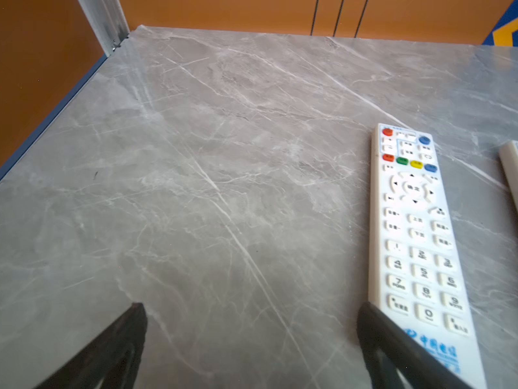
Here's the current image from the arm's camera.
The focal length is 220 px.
### Would you say the long white remote @ (417,288) is left or right of the gripper?
Right for the long white remote @ (417,288).

### How far is the long white remote @ (417,288) from where the picture was taken?
It's about 12.7 cm away.

